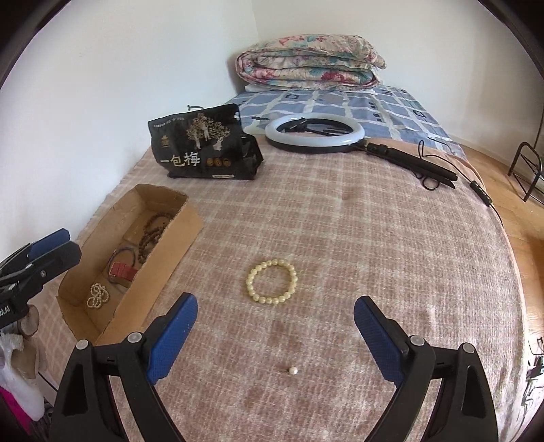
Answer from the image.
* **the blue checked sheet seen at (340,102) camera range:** 70.3 centimetres
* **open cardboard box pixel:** (163,245)
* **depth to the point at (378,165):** 36.7 centimetres
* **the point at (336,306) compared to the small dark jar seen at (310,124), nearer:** no small dark jar in this image
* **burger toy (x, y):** not in the image
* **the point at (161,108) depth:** 56.0 centimetres
